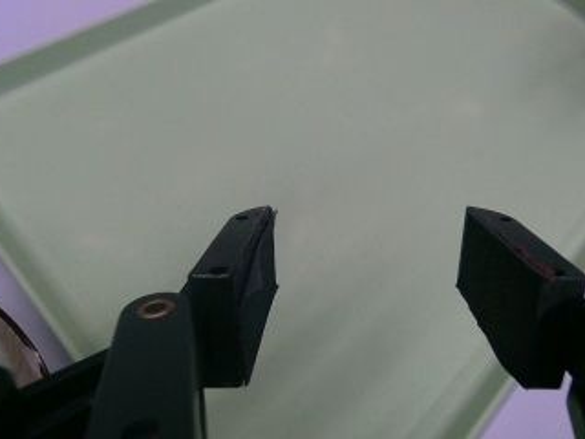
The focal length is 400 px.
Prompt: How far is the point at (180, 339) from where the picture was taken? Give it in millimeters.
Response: That's 65 mm.

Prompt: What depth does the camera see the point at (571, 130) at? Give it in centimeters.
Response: Estimated at 22.1 cm.

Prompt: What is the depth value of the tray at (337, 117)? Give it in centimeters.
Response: Around 21.7 cm.

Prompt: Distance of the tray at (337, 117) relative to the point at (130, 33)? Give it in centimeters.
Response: My estimate is 12.6 cm.

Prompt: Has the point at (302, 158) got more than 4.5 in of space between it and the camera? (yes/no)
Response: Yes

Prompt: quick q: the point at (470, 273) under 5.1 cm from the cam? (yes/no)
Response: No

